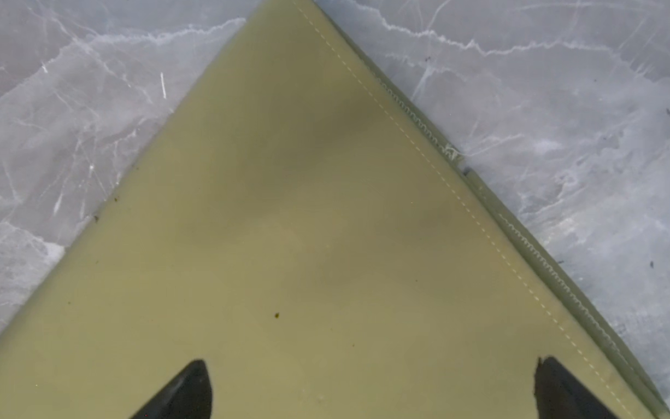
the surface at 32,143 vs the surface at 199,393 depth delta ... 0.116 m
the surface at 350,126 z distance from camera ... 0.166 m
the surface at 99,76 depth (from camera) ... 0.199 m
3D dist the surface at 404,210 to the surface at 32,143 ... 0.202 m
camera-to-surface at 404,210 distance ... 0.165 m
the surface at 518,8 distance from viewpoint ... 0.143 m
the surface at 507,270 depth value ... 0.158 m
